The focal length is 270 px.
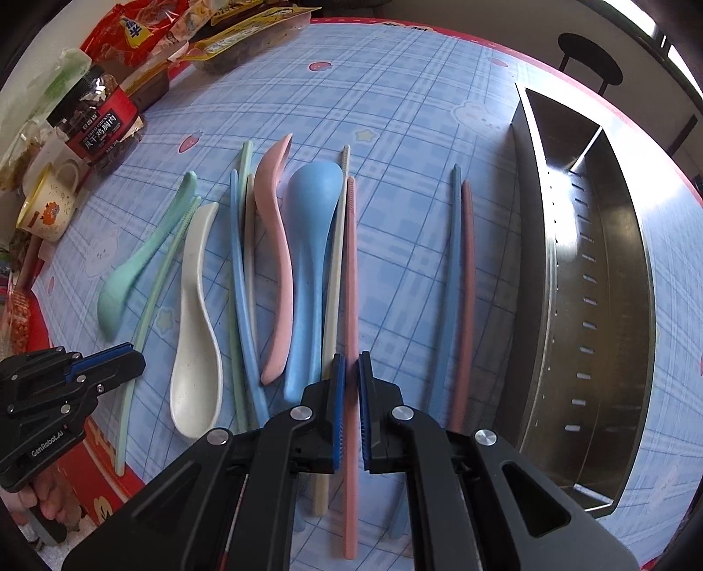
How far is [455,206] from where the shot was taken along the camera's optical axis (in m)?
0.14

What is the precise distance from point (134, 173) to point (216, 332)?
0.23m

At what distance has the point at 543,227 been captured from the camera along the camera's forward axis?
0.10 metres

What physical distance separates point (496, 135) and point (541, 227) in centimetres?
11.6

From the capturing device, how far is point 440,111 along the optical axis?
0.18m

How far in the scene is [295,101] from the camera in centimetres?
19.6

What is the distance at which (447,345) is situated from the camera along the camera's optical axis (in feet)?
0.41

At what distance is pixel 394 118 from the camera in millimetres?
177

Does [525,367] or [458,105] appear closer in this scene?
[525,367]

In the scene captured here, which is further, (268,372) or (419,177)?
(419,177)

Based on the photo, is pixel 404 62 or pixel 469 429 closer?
pixel 469 429

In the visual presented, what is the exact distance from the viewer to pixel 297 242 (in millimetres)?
137

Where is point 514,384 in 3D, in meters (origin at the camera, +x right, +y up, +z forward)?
(0.076, -0.042, 0.102)

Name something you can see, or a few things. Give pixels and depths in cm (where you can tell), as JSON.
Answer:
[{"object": "mug", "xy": [48, 206]}, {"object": "pink spoon", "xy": [275, 245], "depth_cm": 13.5}, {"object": "cream chopstick", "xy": [335, 281], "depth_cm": 13.7}, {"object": "steel utensil holder", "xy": [592, 286]}, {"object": "dark pink chopstick", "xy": [468, 286], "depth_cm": 13.0}, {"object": "blue spoon", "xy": [312, 245], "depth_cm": 13.8}]

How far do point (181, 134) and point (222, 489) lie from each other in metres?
0.30

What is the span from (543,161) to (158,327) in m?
0.26

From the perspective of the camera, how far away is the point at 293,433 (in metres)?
0.07

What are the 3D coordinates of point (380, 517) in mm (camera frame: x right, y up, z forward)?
(16, -117, 104)
